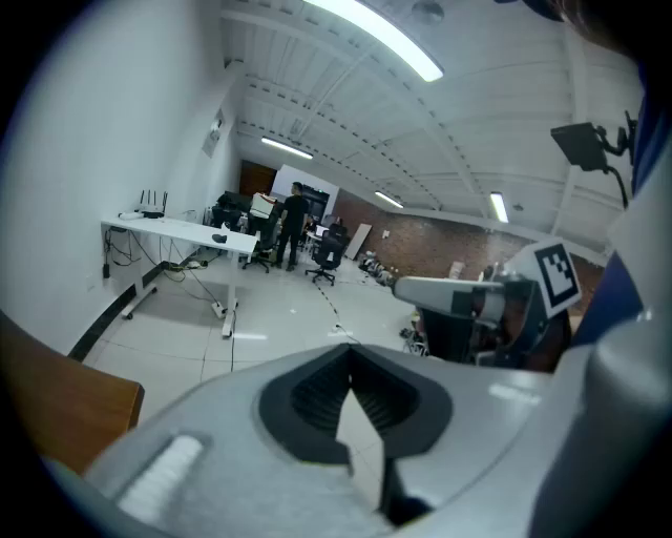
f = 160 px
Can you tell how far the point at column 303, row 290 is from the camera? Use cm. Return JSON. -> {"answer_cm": 238.3}
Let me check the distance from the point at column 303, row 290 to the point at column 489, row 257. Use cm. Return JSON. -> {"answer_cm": 418.3}
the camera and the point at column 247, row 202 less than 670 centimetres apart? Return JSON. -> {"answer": true}
